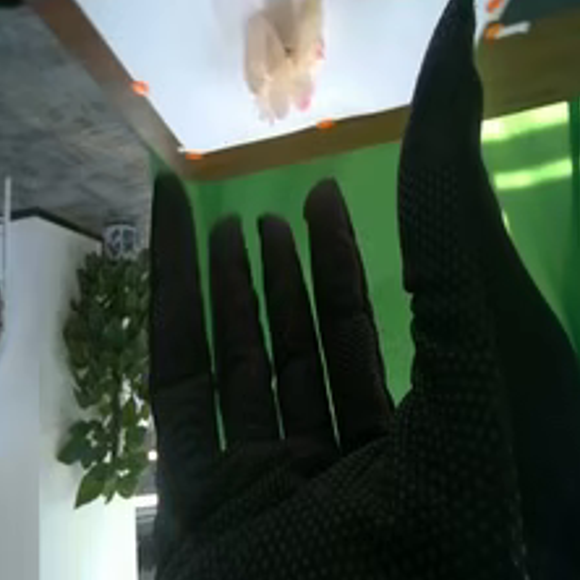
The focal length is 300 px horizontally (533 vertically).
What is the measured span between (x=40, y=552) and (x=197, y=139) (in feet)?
8.995

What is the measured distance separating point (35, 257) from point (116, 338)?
0.681 m

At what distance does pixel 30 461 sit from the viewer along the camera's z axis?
85.58 inches

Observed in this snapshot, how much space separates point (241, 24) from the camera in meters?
0.218

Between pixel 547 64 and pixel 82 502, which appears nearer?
pixel 547 64

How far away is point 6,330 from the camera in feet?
7.102

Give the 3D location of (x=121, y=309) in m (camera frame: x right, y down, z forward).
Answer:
(-1.461, 0.095, 2.562)

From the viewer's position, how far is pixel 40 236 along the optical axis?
7.790 ft

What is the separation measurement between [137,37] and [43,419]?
2.772 meters

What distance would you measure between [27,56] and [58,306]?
1.545 m

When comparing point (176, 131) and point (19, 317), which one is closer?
point (176, 131)

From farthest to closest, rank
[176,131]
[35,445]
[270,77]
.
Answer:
[35,445] > [176,131] > [270,77]

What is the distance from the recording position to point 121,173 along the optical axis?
2.074m

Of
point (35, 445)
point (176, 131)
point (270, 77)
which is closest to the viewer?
point (270, 77)

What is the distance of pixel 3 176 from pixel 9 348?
73.2 centimetres

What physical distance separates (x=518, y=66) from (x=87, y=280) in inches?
119.64

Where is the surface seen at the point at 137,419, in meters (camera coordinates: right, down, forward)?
(-1.347, 0.641, 2.604)

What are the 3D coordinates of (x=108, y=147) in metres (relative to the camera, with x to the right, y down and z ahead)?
(-1.120, -0.495, 1.817)

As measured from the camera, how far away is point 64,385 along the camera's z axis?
2.389 m

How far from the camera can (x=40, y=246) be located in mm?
2367

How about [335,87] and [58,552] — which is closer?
[335,87]

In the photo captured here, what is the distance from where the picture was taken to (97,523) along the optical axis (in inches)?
98.72

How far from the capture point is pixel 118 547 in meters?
2.647
